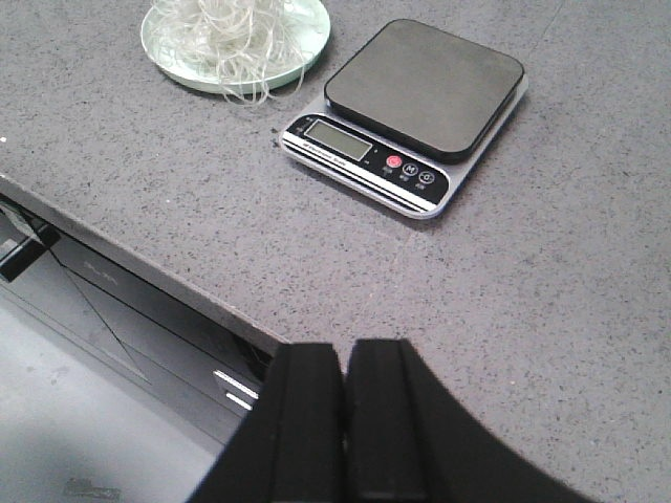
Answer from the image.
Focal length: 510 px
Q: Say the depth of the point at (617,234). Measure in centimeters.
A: 39.8 centimeters
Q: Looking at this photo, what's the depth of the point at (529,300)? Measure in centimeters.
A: 36.2 centimeters
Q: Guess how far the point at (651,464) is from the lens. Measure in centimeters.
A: 30.1 centimeters
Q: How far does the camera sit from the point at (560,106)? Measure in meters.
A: 0.483 meters
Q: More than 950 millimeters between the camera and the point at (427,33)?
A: no
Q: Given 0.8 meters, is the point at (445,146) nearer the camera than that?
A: yes
